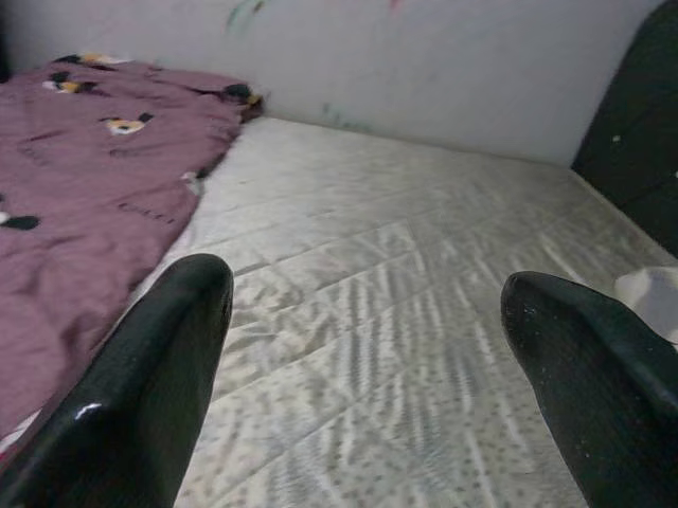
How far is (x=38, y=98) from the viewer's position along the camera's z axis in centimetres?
104.2

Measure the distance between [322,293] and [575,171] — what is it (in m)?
1.09

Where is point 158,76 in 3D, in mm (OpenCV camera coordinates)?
(-520, -501, 1219)

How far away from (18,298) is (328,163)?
0.75 m

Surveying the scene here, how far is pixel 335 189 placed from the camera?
984 mm

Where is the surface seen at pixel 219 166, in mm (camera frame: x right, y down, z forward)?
(-278, -197, 981)

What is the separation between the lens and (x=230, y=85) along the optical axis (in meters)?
1.22

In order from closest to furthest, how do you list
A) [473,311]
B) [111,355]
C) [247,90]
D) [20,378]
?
1. [111,355]
2. [20,378]
3. [473,311]
4. [247,90]

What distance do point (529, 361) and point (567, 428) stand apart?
0.02 meters

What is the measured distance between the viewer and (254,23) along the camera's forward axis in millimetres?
1226

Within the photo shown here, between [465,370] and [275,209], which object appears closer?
[465,370]

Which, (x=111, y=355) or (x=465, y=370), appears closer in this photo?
(x=111, y=355)

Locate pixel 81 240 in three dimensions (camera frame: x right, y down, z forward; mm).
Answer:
(-391, -19, 645)

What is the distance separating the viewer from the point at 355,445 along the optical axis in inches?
18.43

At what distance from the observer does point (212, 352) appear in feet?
0.30

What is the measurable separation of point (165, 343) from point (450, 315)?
654mm

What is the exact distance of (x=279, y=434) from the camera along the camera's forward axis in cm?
46.4

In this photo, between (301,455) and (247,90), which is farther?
(247,90)

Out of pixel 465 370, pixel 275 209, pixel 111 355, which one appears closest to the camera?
pixel 111 355

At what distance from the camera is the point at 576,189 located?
4.082 ft

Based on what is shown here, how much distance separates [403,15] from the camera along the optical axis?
1.21 m

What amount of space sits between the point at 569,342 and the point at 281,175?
3.152ft

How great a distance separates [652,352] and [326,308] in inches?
23.31
